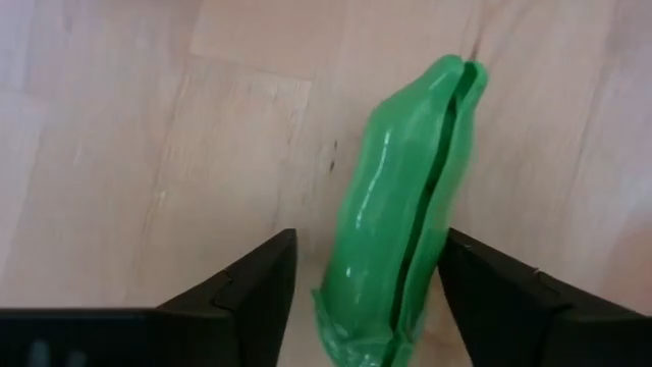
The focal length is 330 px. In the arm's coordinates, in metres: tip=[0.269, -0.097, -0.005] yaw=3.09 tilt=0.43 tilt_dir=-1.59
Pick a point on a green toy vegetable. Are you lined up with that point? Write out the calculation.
Green toy vegetable: pixel (401, 213)
Where the gripper would land: (359, 244)
Gap right in the image ≈ 0.008 m
Gap up in the image ≈ 0.009 m
Image right, in the arm's axes = (cos(yaw), sin(yaw)) = (cos(3.09), sin(3.09)) = (-0.999, 0.052)
Image up, in the arm's axes = (-sin(yaw), cos(yaw)) = (-0.052, -0.999)
Move = gap right · image right + gap up · image up = 0.008 · (-0.999, 0.052) + 0.009 · (-0.052, -0.999) = (-0.008, -0.009) m
Target = tip + move = (0.269, -0.097) + (-0.008, -0.009) = (0.261, -0.106) m
Length of the move = √((-0.008)² + (-0.009)²) = 0.012 m
Lined up (within 0.02 m)? 0.012 < 0.02, so yes
